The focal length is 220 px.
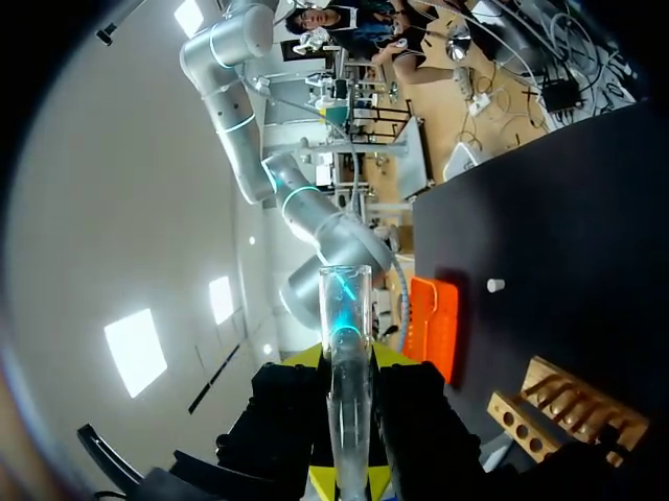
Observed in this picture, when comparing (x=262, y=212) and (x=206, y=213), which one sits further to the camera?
(x=262, y=212)

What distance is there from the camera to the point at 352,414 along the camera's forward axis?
100 millimetres

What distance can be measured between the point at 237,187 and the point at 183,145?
162.3 cm

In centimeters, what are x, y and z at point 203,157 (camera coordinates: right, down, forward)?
(-194.8, -143.0, 233.2)

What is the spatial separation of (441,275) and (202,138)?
10.754ft

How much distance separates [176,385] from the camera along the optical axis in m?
1.42

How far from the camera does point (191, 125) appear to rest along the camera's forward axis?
74.77 inches

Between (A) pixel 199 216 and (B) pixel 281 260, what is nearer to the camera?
(A) pixel 199 216

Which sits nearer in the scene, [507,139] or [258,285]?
[507,139]

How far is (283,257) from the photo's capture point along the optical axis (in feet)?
16.85

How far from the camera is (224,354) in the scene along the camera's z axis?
8.577 ft

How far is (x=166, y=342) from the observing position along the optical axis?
1480 millimetres

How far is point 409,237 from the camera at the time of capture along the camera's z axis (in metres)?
2.35

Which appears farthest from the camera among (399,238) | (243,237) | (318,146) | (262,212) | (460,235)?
(262,212)

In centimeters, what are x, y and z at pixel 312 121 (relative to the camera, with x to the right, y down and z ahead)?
(-90.6, -376.0, 506.6)

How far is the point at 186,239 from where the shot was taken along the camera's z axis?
2071 millimetres

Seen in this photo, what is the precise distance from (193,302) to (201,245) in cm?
73.7

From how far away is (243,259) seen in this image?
3.63 meters

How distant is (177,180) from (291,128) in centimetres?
421.4

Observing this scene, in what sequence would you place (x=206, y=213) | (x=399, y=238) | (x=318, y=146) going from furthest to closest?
(x=206, y=213) > (x=399, y=238) > (x=318, y=146)

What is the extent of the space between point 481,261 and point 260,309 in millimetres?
4587

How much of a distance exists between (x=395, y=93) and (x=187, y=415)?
180.83 inches

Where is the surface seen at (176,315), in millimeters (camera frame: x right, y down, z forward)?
(-1728, 554, 1729)
